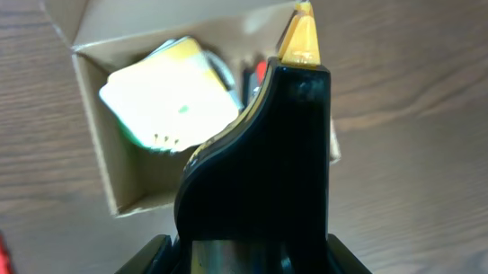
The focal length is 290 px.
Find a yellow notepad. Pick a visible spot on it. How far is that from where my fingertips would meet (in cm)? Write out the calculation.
Where the fingertips would meet: pixel (235, 252), depth ≈ 9.5 cm
Yellow notepad: pixel (170, 93), depth ≈ 23.2 cm
Forward = object depth - fingertip depth = 23.2 - 9.5 = 13.7 cm
Right of the fingertips ≈ -5.3 cm
Down from the fingertips ≈ -7.7 cm
Distance = √(forward² + right² + down²) = √(13.7² + (-5.3)² + (-7.7)²) = 16.6 cm
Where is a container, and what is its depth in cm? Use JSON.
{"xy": [116, 181], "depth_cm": 24.2}
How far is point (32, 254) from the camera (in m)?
0.32
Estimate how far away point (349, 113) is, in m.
0.35
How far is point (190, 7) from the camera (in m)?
0.26
